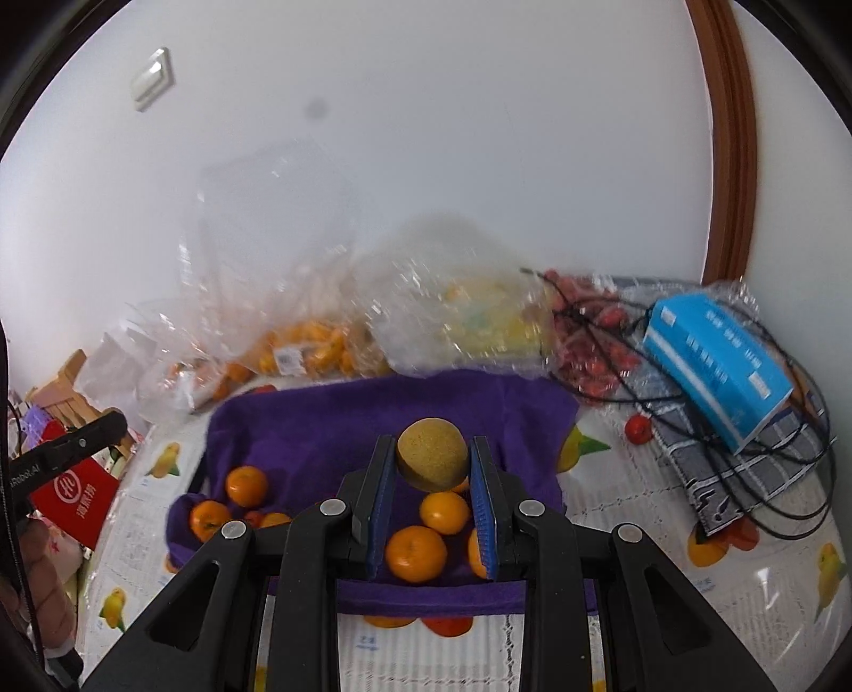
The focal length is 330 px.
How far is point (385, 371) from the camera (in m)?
0.348
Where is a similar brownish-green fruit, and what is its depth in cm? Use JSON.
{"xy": [433, 460], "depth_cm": 10.6}
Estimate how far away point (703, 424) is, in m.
0.214
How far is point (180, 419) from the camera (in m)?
0.395
